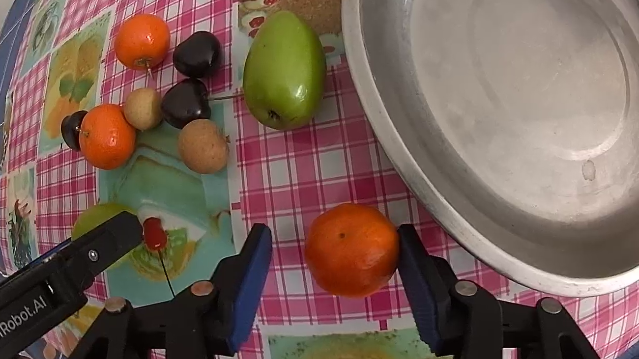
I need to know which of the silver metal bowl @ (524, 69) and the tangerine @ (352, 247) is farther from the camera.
The silver metal bowl.
